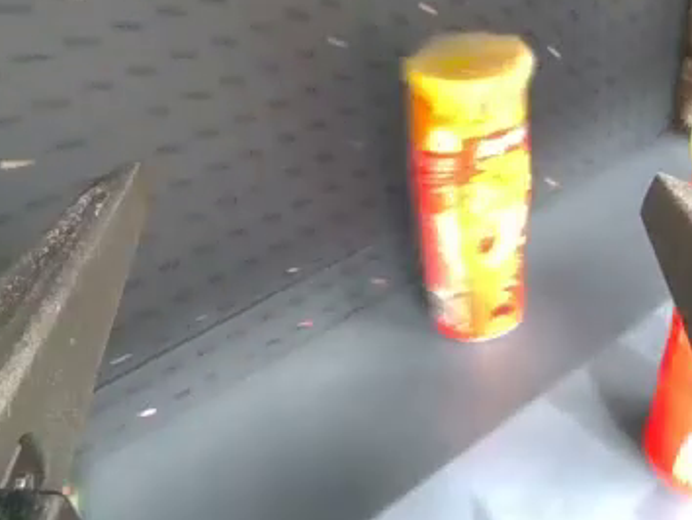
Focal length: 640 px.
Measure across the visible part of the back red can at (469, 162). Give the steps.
Real span: about 21.5 cm
Edge pixels: (469, 34), (469, 339)
Span in the image = 339 - 34 = 305 px
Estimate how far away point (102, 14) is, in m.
0.323
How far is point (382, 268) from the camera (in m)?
0.512
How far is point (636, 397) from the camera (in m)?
0.417
